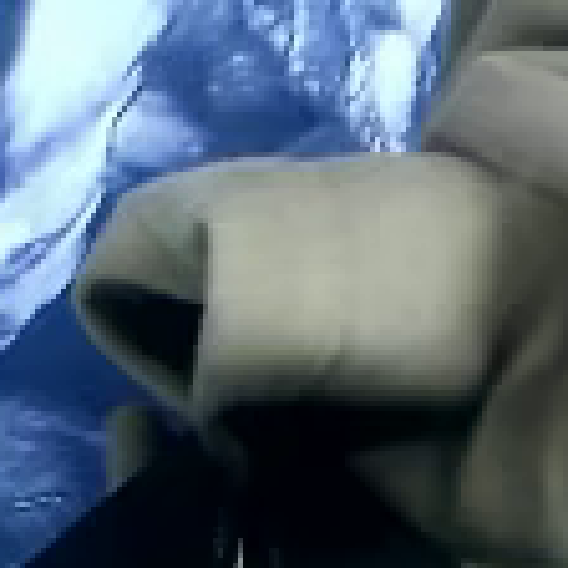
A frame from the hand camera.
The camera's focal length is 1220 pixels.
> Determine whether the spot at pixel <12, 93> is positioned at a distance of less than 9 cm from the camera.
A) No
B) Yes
A
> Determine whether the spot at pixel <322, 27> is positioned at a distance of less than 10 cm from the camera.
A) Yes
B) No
B
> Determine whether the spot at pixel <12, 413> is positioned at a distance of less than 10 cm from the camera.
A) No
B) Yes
A
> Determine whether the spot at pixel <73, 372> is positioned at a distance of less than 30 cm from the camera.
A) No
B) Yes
B
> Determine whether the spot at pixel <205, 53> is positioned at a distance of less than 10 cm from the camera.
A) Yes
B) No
B
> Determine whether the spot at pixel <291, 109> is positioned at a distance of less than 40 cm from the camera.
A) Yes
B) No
A
